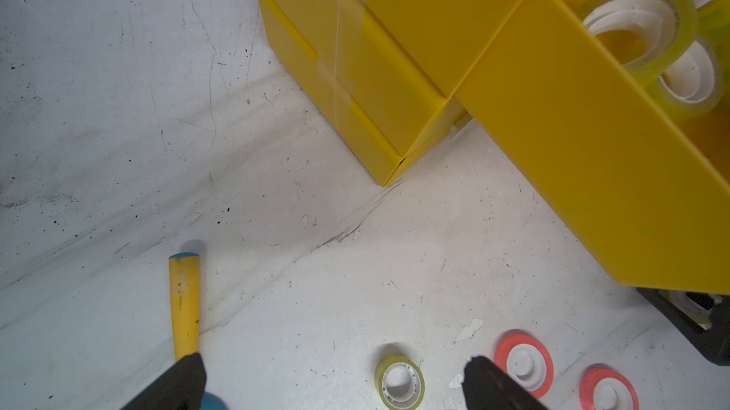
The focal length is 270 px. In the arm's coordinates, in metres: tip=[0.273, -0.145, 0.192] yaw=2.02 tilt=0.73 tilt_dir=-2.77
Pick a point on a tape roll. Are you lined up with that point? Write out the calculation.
Tape roll: pixel (398, 378)
Going straight down, the gripper lands at: (325, 323)
Offset right in the image ~ 0.070 m
Offset up in the image ~ -0.047 m
Image right, in the arm's axes = (cos(yaw), sin(yaw)) = (cos(2.02), sin(2.02)) = (-0.434, 0.901)
Image up, in the arm's axes = (-sin(yaw), cos(yaw)) = (-0.901, -0.434)
Move = offset right * image right + offset up * image up = 0.070 * (-0.434, 0.901) + (-0.047) * (-0.901, -0.434) = (0.012, 0.083) m
Target = tip + move = (0.273, -0.145) + (0.012, 0.083) = (0.285, -0.062) m
Length of the move = sqrt(0.012**2 + 0.083**2) = 0.084 m
Lined up (within 0.02 m)? 0.084 >= 0.02, so no
